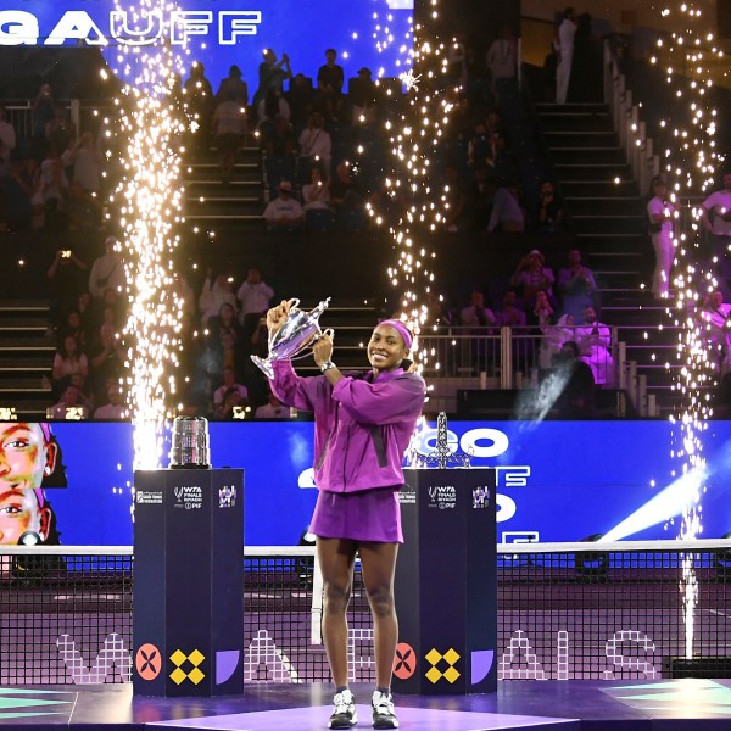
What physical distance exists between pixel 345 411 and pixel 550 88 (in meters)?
17.4

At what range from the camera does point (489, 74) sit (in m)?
23.6

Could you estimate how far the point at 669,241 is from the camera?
20.7 m

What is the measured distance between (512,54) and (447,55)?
2.89 feet

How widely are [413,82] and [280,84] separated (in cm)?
171

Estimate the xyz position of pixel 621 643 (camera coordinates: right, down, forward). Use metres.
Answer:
(1.73, 1.88, 12.20)

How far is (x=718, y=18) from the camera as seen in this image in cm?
2566

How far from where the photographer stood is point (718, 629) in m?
12.4

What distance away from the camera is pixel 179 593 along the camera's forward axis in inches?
350

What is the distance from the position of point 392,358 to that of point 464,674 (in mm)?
1770

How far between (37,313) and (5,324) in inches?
15.1

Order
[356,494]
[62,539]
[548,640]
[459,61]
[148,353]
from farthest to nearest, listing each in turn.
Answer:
1. [459,61]
2. [148,353]
3. [62,539]
4. [548,640]
5. [356,494]

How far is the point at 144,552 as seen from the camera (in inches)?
354

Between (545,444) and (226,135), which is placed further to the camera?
(226,135)

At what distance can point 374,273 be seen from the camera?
21047mm

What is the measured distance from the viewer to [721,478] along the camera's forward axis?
16703 millimetres

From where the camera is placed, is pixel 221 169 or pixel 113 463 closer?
pixel 113 463

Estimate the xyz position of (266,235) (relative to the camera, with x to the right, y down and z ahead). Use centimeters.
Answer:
(-116, -151, 2103)

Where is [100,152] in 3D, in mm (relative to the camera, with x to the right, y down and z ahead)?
(-3193, -2562, 21781)

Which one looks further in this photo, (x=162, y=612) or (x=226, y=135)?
(x=226, y=135)

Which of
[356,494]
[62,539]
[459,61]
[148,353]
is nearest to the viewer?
[356,494]

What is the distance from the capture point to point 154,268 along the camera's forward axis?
20547 millimetres

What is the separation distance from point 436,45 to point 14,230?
6.44 meters
